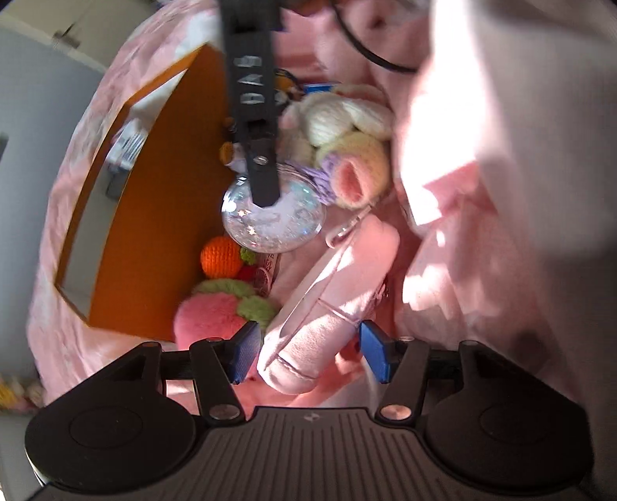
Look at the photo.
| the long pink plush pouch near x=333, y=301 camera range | 14.8 cm. |
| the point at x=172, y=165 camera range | 23.1 cm. |
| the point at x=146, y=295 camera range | 21.8 cm. |
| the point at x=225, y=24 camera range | 12.5 cm. |
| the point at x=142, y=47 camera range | 66.1 cm. |
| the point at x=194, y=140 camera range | 24.6 cm. |
